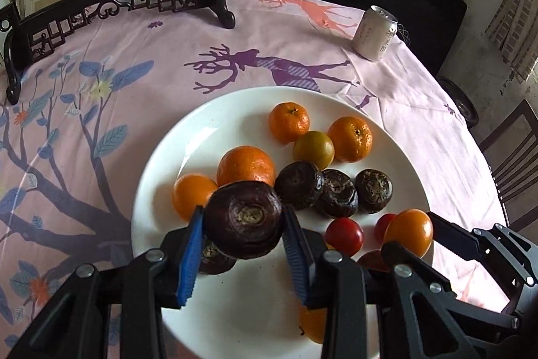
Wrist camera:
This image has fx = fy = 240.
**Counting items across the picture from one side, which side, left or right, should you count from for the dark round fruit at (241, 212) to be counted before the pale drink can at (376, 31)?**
left

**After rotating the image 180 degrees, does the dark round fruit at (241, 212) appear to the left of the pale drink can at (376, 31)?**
no

